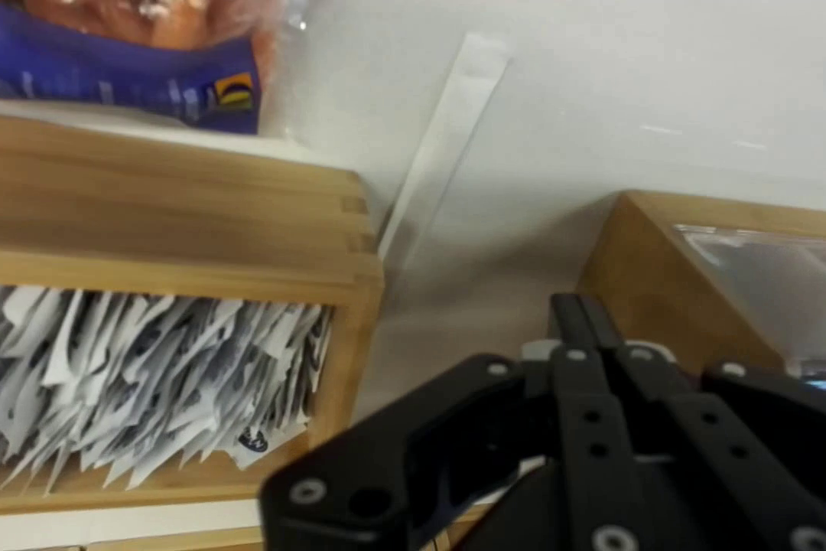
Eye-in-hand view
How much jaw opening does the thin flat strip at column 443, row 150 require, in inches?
About 0.6 inches
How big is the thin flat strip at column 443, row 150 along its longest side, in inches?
About 3.5 inches
